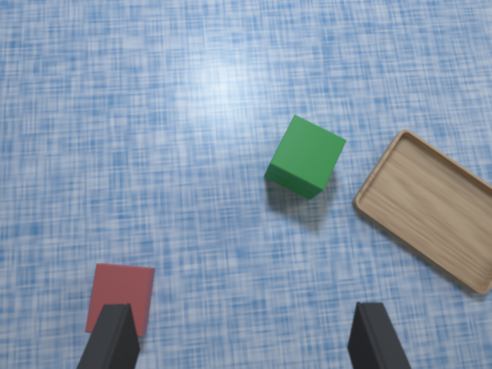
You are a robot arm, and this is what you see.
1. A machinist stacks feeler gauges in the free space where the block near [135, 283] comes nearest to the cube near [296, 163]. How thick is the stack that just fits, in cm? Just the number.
11.8
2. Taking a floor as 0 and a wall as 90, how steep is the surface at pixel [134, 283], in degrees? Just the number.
0
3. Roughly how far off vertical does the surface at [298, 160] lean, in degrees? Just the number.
90
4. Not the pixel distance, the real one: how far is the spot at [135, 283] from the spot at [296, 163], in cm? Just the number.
15.1
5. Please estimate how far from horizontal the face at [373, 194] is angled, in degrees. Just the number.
0
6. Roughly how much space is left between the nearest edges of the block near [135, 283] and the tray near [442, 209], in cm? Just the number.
17.4
